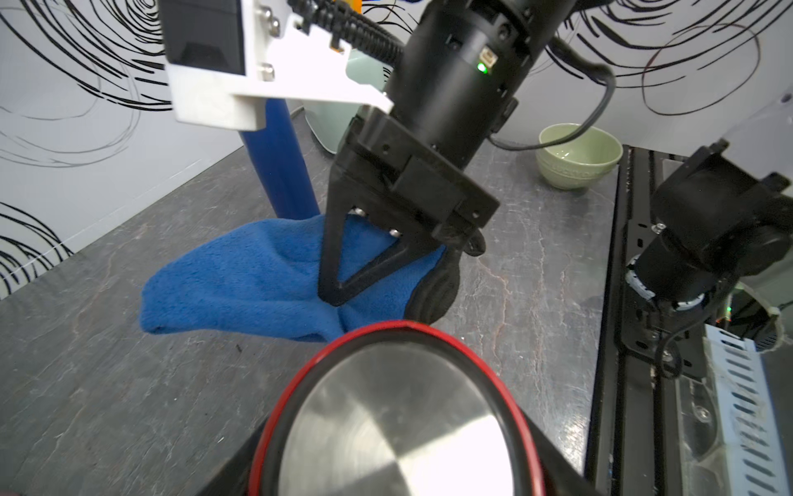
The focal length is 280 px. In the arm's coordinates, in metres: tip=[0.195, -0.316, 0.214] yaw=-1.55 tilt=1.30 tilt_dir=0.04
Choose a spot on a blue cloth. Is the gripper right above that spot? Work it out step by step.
Blue cloth: pixel (240, 284)
Where the gripper would land: (394, 407)
Error right in the picture ≈ -0.078 m
Error up in the picture ≈ 0.057 m
Picture right, in the arm's axes = (cos(yaw), sin(yaw)) = (cos(-1.55), sin(-1.55)) = (0.021, -1.000)
Picture up, in the arm's axes = (-sin(yaw), cos(yaw)) = (1.000, 0.021)
Move = error right × picture right + error up × picture up = -0.078 × (0.021, -1.000) + 0.057 × (1.000, 0.021) = (0.055, 0.079) m
Target = tip + move = (0.195, -0.316) + (0.055, 0.079) = (0.250, -0.237) m
Length of the move = √(0.055² + 0.079²) = 0.096 m
Lined up (within 0.02 m)? 0.096 ≥ 0.02, so no
